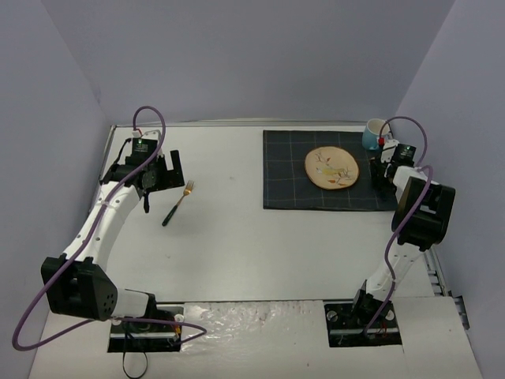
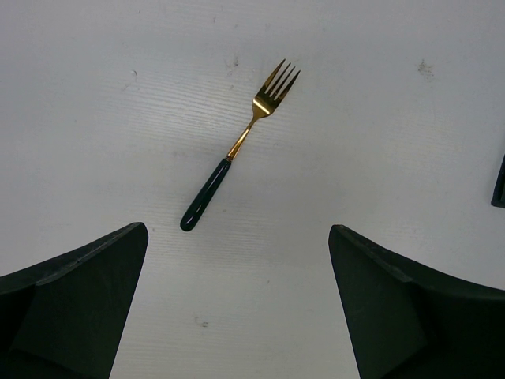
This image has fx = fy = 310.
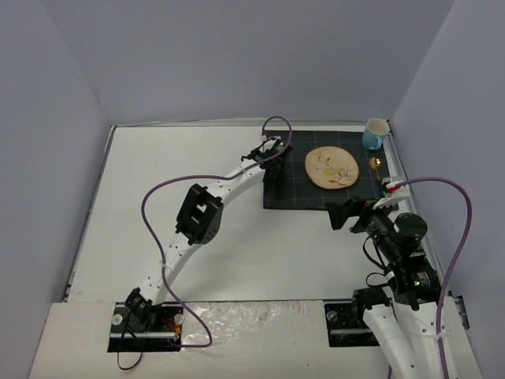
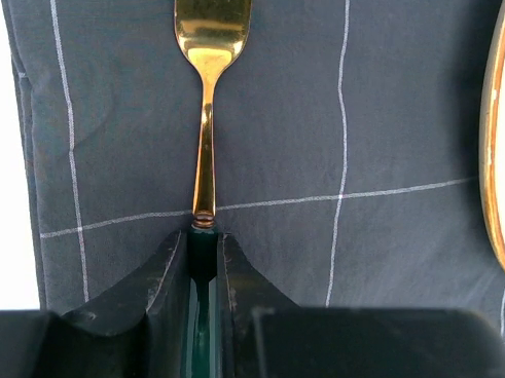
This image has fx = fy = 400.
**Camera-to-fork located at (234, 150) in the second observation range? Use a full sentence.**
The distance between the camera and the fork located at (234, 150) in the second observation comes out to 12.0 inches.

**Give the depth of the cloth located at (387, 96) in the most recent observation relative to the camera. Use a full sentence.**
The cloth located at (387, 96) in the most recent observation has a depth from the camera of 6.0 inches.

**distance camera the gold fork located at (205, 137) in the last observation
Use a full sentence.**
The range from the camera to the gold fork located at (205, 137) in the last observation is 5.1 inches.

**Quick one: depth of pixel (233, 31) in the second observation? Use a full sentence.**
The camera sees pixel (233, 31) in the second observation at a depth of 11.3 inches.

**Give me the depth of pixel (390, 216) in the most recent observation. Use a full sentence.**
In camera coordinates, pixel (390, 216) in the most recent observation has a depth of 6.6 inches.

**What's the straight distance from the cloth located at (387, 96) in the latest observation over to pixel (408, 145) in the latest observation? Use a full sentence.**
The real-world distance between the cloth located at (387, 96) in the latest observation and pixel (408, 145) in the latest observation is approximately 0.9 inches.

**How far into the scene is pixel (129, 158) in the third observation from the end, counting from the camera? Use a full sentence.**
Pixel (129, 158) in the third observation from the end lies at roughly 11.8 inches from the camera.

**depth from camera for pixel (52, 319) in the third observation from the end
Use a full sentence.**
The distance from the camera to pixel (52, 319) in the third observation from the end is 3.1 inches.

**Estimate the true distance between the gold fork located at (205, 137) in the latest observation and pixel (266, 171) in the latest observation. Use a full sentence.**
The straight-line distance between the gold fork located at (205, 137) in the latest observation and pixel (266, 171) in the latest observation is 1.1 inches.

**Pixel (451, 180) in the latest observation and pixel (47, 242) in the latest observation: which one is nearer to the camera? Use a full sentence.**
Comparing how far pixel (451, 180) in the latest observation and pixel (47, 242) in the latest observation are from the camera, the nearer is pixel (47, 242) in the latest observation.

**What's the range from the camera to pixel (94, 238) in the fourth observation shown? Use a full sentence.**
The distance between the lens and pixel (94, 238) in the fourth observation shown is 5.1 inches.

